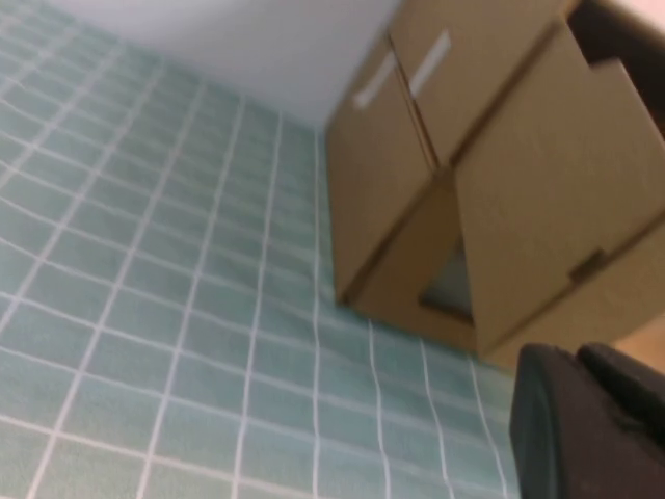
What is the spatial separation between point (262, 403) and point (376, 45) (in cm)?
43.6

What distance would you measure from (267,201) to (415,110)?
0.495ft

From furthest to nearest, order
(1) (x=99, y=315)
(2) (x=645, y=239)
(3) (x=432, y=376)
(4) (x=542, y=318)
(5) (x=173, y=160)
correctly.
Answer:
1. (5) (x=173, y=160)
2. (3) (x=432, y=376)
3. (1) (x=99, y=315)
4. (4) (x=542, y=318)
5. (2) (x=645, y=239)

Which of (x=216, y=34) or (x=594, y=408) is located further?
(x=216, y=34)

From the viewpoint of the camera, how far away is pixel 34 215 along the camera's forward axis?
404mm

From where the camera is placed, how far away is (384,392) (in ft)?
1.437

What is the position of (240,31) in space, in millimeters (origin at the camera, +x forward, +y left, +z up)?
(667, 90, 238)

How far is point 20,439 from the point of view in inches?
11.61

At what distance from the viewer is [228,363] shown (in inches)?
15.31

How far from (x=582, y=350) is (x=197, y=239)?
38.3 centimetres

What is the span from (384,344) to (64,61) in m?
0.383

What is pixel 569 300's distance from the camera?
0.286 meters

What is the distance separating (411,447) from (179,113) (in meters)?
0.377

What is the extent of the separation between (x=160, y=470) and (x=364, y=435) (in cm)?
13.5

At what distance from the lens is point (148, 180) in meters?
0.493

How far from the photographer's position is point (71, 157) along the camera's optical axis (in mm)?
469

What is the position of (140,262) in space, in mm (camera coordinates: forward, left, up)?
(419, 123, -3)

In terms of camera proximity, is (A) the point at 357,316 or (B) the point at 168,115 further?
(B) the point at 168,115

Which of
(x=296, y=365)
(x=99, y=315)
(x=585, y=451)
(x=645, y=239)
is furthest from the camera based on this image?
(x=296, y=365)

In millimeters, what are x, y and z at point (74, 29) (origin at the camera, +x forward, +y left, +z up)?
(627, 248, 225)

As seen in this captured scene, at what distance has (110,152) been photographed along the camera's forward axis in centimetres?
49.8

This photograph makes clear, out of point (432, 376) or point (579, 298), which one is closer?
point (579, 298)

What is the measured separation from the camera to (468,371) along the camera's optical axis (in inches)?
19.88
